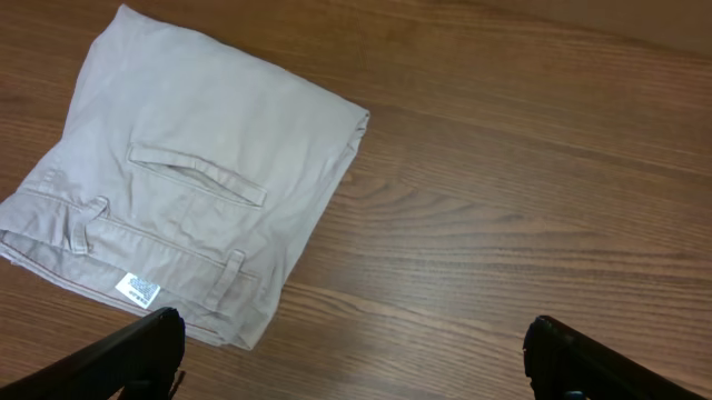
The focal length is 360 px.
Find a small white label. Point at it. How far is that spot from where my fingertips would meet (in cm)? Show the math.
Where the fingertips would meet: at (353, 328), depth ≈ 9.5 cm
Small white label: at (141, 290), depth ≈ 32.3 cm
Forward = object depth - fingertip depth = 32.3 - 9.5 = 22.8 cm
Right of the fingertips ≈ -19.3 cm
Down from the fingertips ≈ 4.7 cm
Distance = √(forward² + right² + down²) = √(22.8² + (-19.3)² + 4.7²) = 30.2 cm
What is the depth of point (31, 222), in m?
0.31
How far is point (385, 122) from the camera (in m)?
0.40
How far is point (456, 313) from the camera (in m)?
0.36
